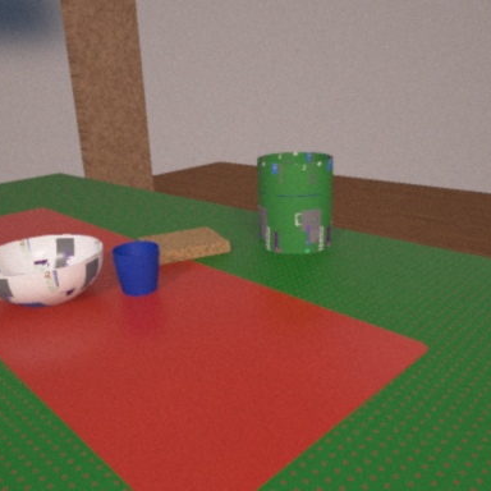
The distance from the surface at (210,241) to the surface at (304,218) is 11.6 cm.
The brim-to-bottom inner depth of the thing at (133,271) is 3.6 cm.
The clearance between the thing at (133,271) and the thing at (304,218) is 14.9 cm.
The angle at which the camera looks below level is 19°.
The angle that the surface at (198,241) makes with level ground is 2°.
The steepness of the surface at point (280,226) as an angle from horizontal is 90°.
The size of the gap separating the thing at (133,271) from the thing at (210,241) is 4.3 cm.
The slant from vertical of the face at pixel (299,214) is 0°.
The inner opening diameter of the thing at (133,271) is 4.4 cm.
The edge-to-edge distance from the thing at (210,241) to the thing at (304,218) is 4.3 cm.
